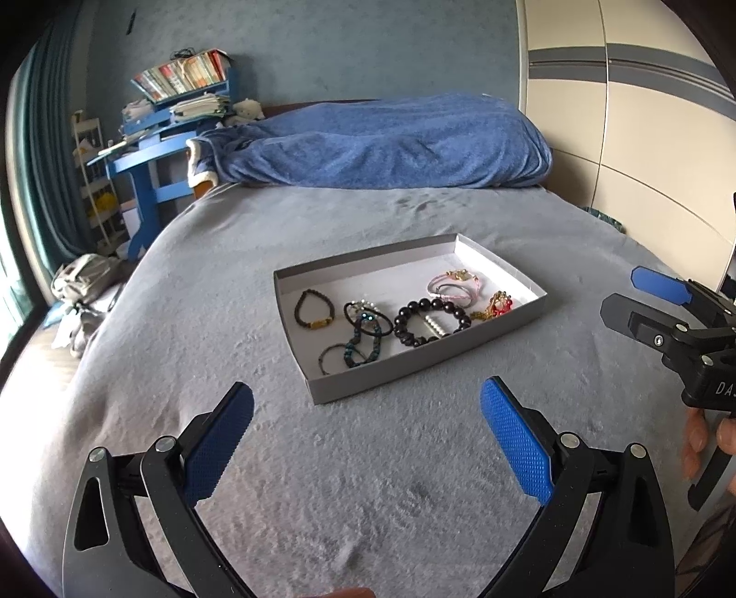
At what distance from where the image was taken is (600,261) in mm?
446

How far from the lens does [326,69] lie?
1239 mm

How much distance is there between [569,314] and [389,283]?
0.259 metres

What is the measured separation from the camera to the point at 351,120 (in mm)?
981

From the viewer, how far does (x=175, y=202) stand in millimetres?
1476

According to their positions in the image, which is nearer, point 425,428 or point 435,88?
point 425,428

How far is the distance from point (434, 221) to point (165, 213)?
1.831 metres

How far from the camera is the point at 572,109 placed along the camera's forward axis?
1.032 m

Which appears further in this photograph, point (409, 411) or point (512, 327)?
point (512, 327)

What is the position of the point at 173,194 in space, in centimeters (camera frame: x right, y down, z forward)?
(-123.8, -69.4, 139.2)

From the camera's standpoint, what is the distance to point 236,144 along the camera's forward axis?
86.2 cm

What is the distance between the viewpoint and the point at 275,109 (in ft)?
4.254

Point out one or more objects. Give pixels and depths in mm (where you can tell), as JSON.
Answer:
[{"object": "wardrobe", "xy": [644, 115]}, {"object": "gold bead", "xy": [319, 324], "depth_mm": 306}, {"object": "grey bedspread", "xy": [368, 483], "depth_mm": 173}, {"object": "blue blanket", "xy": [391, 143], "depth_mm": 879}, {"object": "shallow grey cardboard tray", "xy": [422, 355], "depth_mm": 242}, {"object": "large dark bead bracelet", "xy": [430, 322]}]

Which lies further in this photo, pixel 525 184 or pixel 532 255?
pixel 525 184

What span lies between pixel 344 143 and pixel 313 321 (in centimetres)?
81.7

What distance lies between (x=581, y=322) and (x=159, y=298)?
1.989 feet

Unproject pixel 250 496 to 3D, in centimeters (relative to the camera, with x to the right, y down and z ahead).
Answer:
(-8.6, 14.0, 15.8)

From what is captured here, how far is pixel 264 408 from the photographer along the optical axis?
8.84 inches
